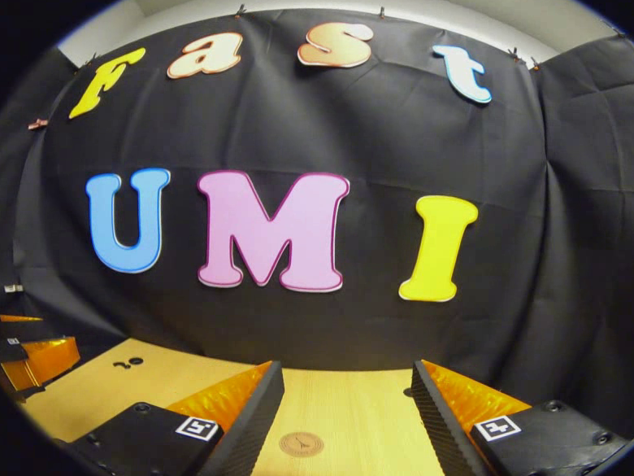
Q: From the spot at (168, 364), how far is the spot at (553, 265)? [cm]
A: 126.1
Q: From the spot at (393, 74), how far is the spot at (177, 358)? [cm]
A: 111.9
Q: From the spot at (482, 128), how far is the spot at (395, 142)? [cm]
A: 26.5
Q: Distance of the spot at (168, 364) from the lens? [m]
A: 0.654
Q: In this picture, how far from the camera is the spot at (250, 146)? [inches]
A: 22.8
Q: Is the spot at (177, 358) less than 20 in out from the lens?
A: no
